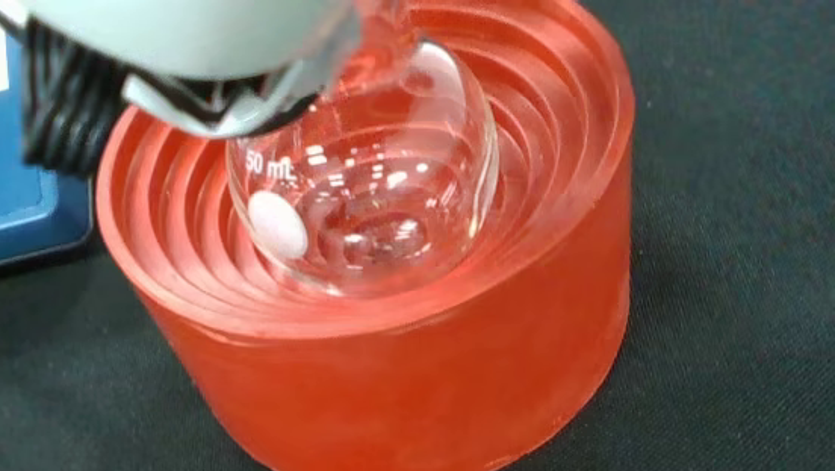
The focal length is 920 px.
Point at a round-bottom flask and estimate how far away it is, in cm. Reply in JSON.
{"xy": [366, 197], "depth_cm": 15.6}
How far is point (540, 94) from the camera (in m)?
0.17
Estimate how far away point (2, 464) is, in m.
0.20
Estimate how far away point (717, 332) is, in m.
0.18
